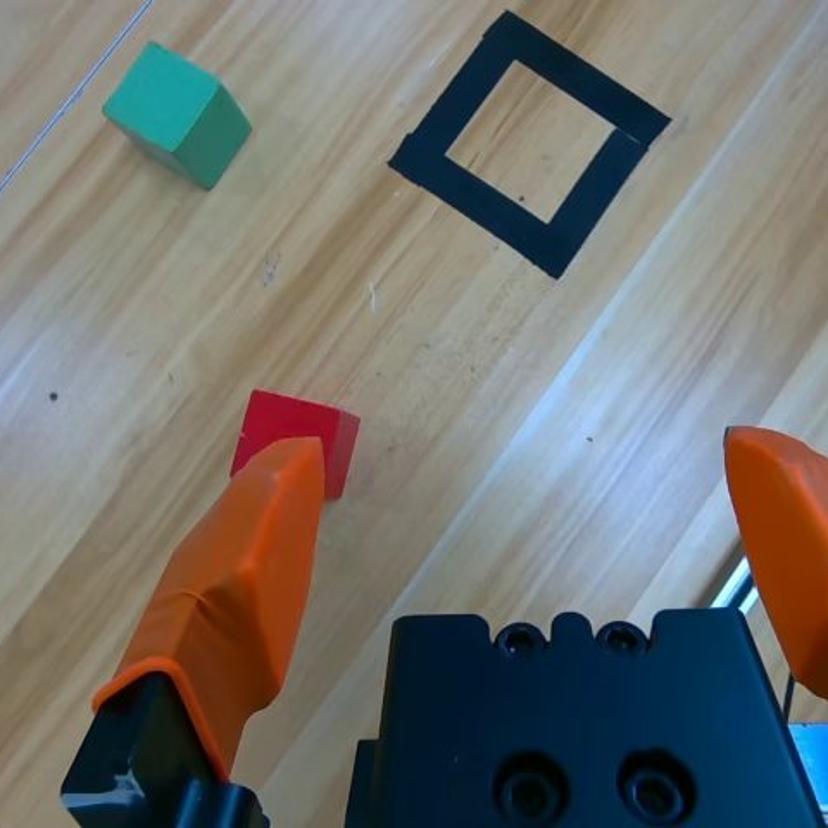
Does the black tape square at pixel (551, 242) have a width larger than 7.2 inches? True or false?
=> false
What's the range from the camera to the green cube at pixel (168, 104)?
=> 11.8 inches
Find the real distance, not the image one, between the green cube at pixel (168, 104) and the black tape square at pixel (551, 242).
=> 7.3 inches
